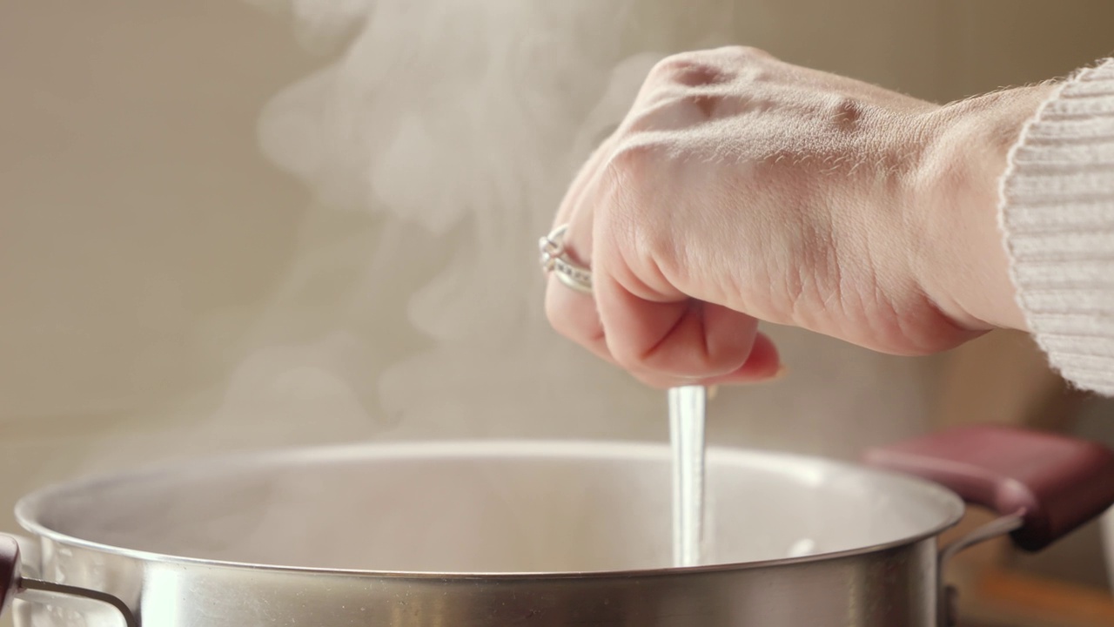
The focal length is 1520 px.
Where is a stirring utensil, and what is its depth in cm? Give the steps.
Location: (687, 472)
Opposite edges: (687, 563), (688, 385)
Apparent size = √((688 - 687)² + (563 - 385)²) = 178 px
Actual size ≈ 4.4 cm
Distance from the camera = focal length · actual size / apparent size = 1520 · 4.4 / 178 = 37.6 cm
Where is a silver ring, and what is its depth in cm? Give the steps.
Location: (563, 261)
Opposite edges: (546, 235), (588, 293)
Apparent size = √((588 - 546)² + (293 - 235)²) = 72 px
Actual size ≈ 1.8 cm
Distance from the camera = focal length · actual size / apparent size = 1520 · 1.8 / 72 = 38.0 cm
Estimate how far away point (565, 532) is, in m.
0.455
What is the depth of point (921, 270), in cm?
30.0
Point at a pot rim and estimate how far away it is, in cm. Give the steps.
Location: (462, 447)
Opposite edges: (21, 500), (957, 500)
Apparent size = 957 - 21 = 936 px
Actual size ≈ 26.8 cm
Distance from the camera = focal length · actual size / apparent size = 1520 · 26.8 / 936 = 43.5 cm
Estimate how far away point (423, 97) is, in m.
0.524
